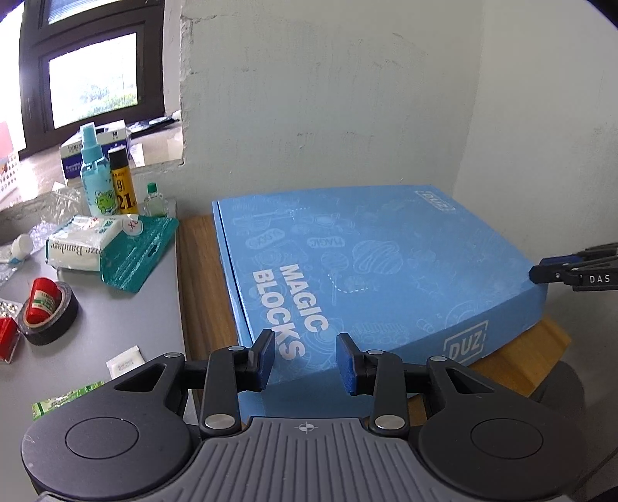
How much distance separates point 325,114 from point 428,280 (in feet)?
1.117

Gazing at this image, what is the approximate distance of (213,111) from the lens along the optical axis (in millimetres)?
364

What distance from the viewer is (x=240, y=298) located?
0.663 ft

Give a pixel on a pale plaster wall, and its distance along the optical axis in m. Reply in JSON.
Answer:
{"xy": [348, 97], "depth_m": 0.415}

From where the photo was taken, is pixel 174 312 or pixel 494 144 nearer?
pixel 174 312

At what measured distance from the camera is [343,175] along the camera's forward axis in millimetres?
500

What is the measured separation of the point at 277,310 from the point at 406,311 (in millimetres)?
87

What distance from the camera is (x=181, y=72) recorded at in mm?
314

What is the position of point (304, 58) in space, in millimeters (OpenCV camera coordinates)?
(-3, -321, 355)

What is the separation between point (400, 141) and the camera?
495 millimetres

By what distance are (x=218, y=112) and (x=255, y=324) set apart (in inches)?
13.35

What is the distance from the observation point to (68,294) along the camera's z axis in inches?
7.75

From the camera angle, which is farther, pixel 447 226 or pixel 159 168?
pixel 159 168

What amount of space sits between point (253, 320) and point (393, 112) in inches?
18.14

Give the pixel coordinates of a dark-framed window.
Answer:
(89, 73)

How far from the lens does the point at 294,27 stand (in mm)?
319

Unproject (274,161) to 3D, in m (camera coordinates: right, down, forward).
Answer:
(-0.053, -0.172, 0.443)

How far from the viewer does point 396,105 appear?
1.466ft

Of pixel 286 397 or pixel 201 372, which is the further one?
pixel 286 397
